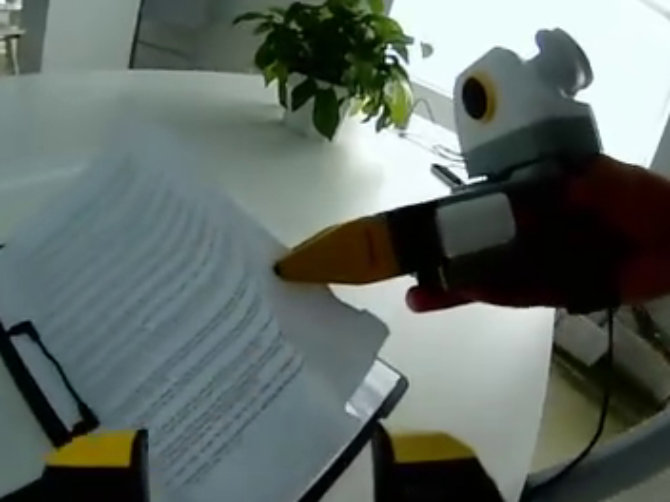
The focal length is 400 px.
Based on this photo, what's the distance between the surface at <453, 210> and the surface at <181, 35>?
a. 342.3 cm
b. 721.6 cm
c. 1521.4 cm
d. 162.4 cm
a
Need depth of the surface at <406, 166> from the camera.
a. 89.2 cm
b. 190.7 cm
a
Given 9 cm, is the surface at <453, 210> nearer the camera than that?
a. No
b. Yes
a
